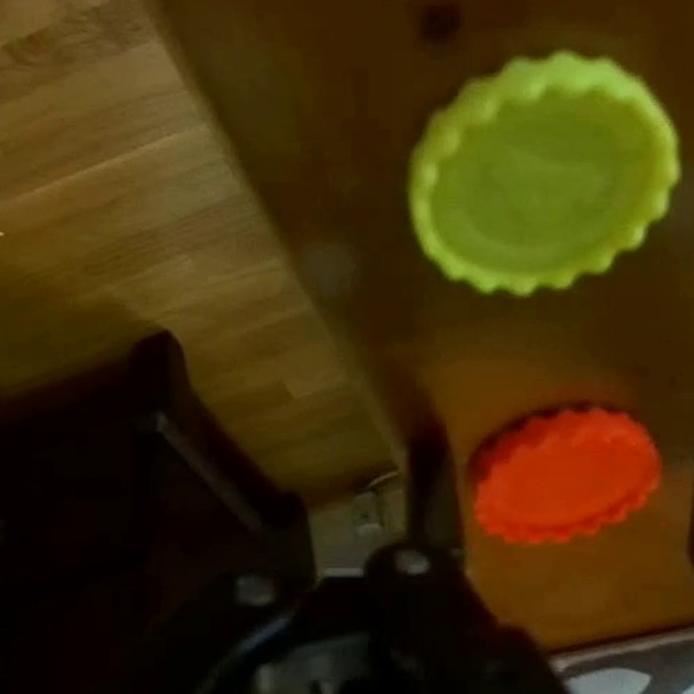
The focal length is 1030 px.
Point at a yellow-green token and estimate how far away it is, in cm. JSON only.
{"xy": [547, 173], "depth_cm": 12.3}
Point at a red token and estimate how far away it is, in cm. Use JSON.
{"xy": [566, 474], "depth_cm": 17.0}
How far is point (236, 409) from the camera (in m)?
1.453
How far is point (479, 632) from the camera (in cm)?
10.4
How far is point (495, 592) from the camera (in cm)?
21.0
